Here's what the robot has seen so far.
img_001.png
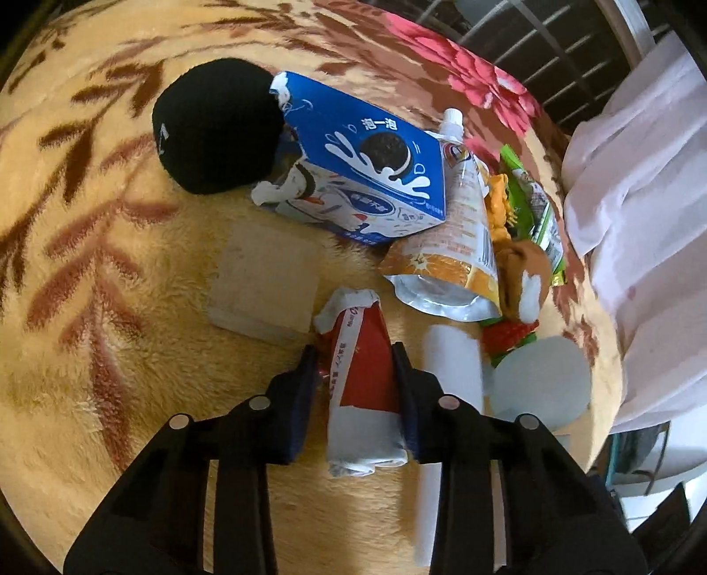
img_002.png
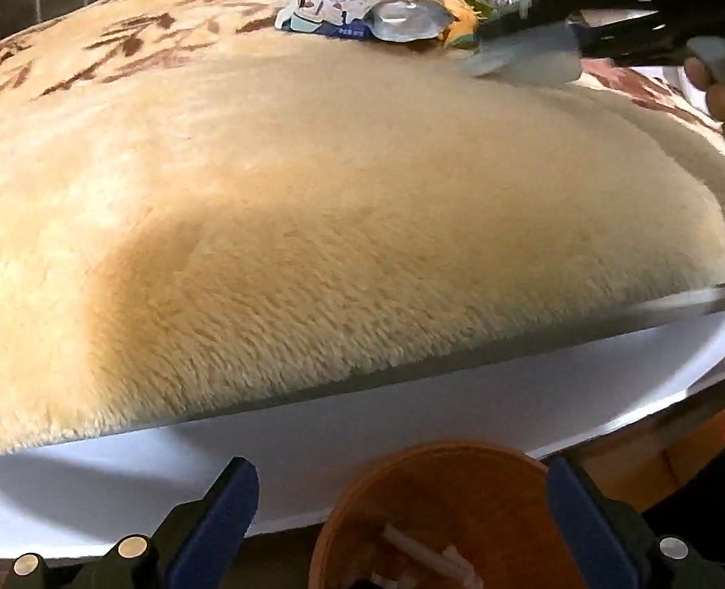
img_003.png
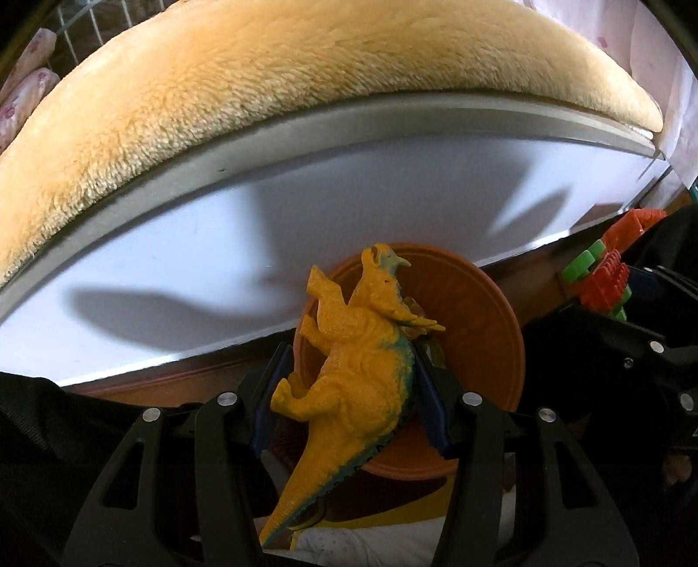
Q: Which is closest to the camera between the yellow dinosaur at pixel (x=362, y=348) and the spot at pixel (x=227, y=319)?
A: yellow dinosaur at pixel (x=362, y=348)
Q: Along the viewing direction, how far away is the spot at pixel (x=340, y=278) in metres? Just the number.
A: 0.269
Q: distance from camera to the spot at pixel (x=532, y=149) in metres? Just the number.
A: 0.182
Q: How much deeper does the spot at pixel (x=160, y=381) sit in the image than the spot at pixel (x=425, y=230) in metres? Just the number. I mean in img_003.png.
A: 0.155
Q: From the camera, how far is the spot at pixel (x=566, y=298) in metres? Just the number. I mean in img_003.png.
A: 0.539
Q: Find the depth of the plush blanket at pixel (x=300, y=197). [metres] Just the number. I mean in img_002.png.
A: 0.106
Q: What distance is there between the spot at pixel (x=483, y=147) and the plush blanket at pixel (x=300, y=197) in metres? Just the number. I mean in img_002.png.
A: 0.061
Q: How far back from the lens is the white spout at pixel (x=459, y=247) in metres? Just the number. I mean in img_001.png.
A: 0.114
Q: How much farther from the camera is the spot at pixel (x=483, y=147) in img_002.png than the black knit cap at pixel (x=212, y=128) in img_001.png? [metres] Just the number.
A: 0.044
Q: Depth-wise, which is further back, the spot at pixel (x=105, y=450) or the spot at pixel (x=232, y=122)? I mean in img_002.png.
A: spot at pixel (x=105, y=450)
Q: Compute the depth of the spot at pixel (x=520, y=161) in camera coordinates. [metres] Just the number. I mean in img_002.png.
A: 0.125
